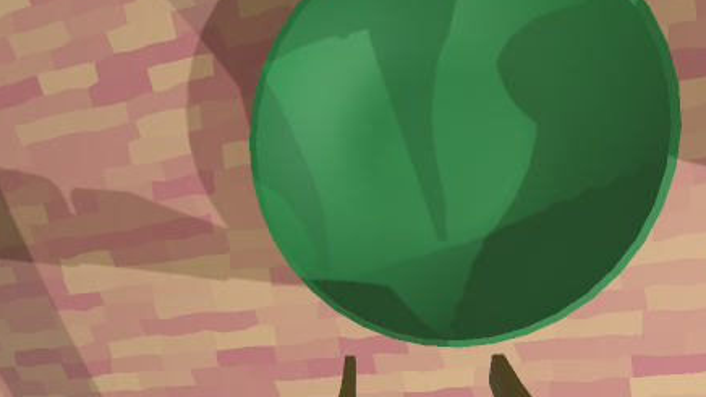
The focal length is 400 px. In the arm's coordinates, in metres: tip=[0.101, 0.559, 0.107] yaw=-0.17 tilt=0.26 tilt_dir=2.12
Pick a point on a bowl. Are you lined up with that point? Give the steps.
Bowl: at (465, 130)
Where the gripper would land: (425, 316)
Error right in the image ≈ 0.015 m
Error up in the image ≈ 0.088 m
Image right, in the arm's axes = (cos(yaw), sin(yaw)) = (cos(-0.17), sin(-0.17)) = (0.986, -0.169)
Image up, in the arm's axes = (-sin(yaw), cos(yaw)) = (0.169, 0.986)
Move = error right × image right + error up × image up = 0.015 × (0.986, -0.169) + 0.088 × (0.169, 0.986) = (0.030, 0.084) m
Goal = tip + move = (0.101, 0.559) + (0.030, 0.084) = (0.131, 0.643) m
Length of the move = √(0.030² + 0.084²) = 0.089 m
Lined up (within 0.02 m)? 0.089 ≥ 0.02, so no
